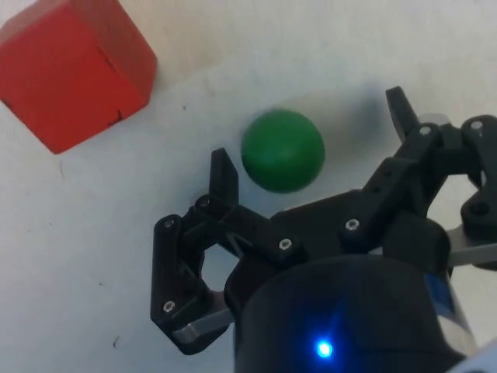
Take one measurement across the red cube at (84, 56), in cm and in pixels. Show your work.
Actual size ≈ 6.6 cm
Opposite edges: (9, 107), (133, 24)
Size in pixels = √((133 - 9)² + (107 - 24)²) = 149 px
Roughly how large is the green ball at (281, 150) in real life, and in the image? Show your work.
Actual size ≈ 4.2 cm
Opposite edges: (258, 119), (307, 185)
Size in pixels = √((307 - 258)² + (185 - 119)²) = 82 px
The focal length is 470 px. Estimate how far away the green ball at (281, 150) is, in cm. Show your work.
Depth = focal length × actual size / size in pixels = 470 × 4.2 / 82 = 24.1 cm
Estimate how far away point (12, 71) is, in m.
0.179
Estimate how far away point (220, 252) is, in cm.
32.6
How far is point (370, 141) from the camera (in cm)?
27.4
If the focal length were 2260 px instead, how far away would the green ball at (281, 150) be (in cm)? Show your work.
Depth = focal length × actual size / size in pixels = 2260 × 4.2 / 82 = 115.8 cm
